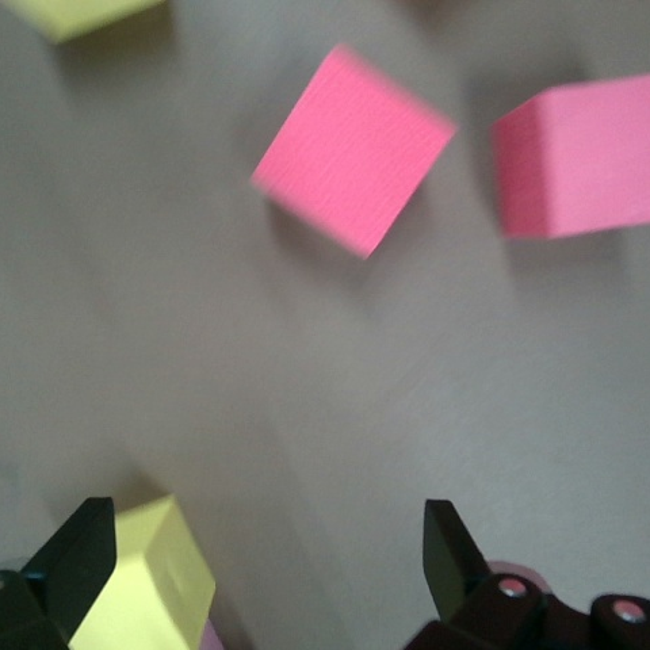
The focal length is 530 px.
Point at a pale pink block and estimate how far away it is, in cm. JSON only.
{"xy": [356, 145], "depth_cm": 21.4}
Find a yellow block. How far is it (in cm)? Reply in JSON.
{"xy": [152, 605], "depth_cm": 25.5}
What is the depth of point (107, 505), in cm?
14.7
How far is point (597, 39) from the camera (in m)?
0.263
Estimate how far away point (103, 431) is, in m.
0.302
